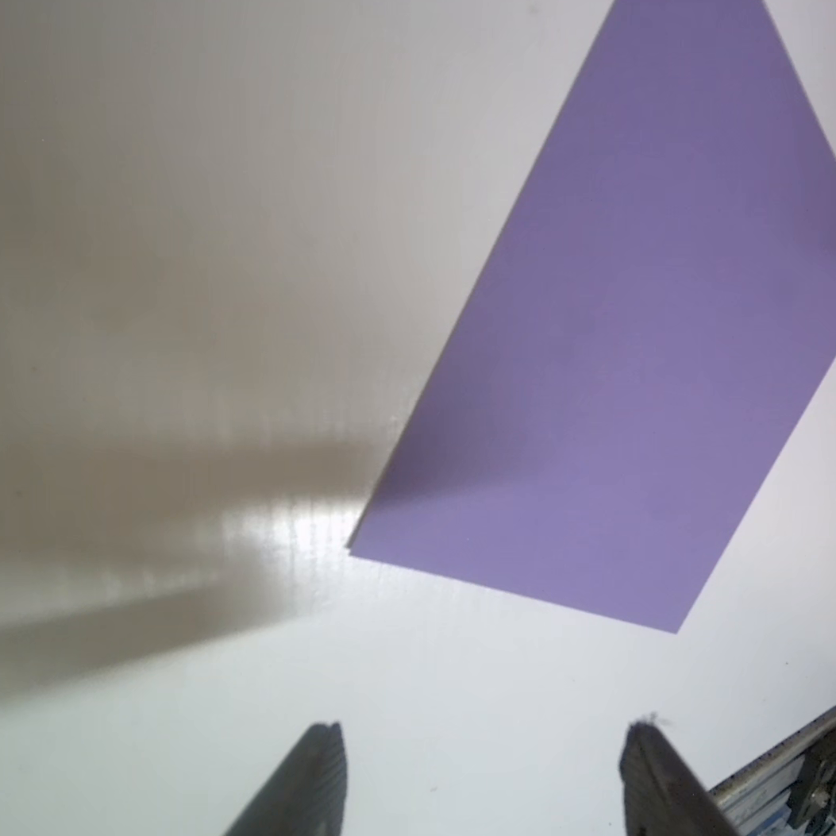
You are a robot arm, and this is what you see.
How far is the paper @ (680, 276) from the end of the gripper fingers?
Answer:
Approximately 11.5 cm
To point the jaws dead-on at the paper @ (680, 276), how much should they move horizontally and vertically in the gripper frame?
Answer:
Right 5.1 cm, up 6.4 cm
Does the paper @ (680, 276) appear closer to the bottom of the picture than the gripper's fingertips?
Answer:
No
